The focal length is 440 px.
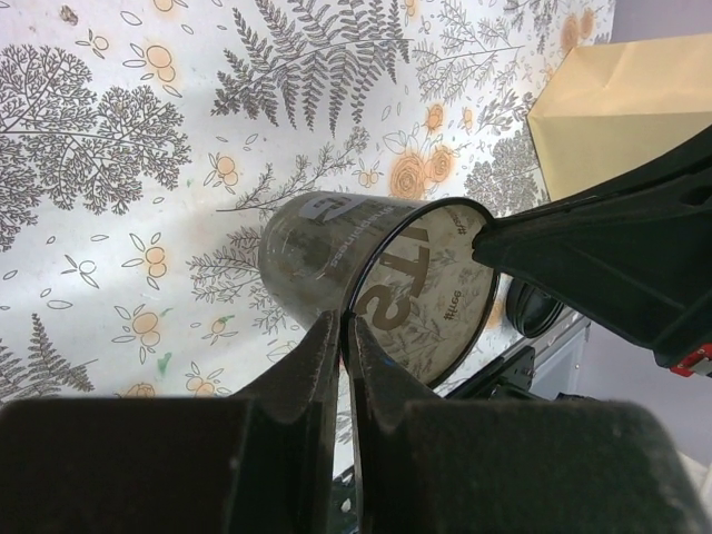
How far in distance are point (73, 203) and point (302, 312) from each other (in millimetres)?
117

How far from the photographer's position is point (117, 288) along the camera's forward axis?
0.712 ft

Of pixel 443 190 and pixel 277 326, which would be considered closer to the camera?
pixel 277 326

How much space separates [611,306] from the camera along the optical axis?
0.581 ft

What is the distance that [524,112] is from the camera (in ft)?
1.413

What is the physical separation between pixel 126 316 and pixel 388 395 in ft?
0.618

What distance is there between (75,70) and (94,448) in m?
0.206

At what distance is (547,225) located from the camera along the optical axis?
0.567ft

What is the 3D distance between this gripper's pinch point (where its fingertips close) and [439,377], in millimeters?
67

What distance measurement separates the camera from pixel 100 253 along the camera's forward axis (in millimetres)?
208

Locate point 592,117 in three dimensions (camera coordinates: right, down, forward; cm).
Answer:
(23.1, -14.5, 40.8)

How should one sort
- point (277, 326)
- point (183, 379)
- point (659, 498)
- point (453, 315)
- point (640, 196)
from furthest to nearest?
point (277, 326) > point (183, 379) > point (453, 315) > point (640, 196) > point (659, 498)

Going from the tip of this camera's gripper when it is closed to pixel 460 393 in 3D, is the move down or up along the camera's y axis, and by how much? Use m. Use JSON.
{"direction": "down", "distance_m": 0.116}

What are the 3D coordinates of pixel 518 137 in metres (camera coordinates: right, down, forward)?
(0.171, -0.133, 0.433)

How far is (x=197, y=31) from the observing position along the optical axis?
21.3 cm

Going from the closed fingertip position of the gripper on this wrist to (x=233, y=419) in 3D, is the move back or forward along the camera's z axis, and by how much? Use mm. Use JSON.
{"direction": "back", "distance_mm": 111}

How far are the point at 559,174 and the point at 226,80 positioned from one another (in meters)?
0.392

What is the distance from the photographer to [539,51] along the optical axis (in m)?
0.422

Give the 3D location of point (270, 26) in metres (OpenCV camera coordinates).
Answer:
(-0.042, -0.134, 0.237)

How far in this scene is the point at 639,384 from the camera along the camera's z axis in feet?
2.226

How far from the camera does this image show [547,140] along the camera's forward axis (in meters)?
0.435

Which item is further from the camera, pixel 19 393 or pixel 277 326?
pixel 277 326

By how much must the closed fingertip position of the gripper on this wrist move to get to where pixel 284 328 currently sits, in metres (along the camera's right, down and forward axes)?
(-0.041, 0.021, 0.145)

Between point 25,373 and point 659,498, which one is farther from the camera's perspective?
point 25,373

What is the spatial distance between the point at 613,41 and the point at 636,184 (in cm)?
51.2

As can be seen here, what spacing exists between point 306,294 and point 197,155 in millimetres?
110

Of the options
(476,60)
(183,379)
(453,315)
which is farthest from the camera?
(476,60)
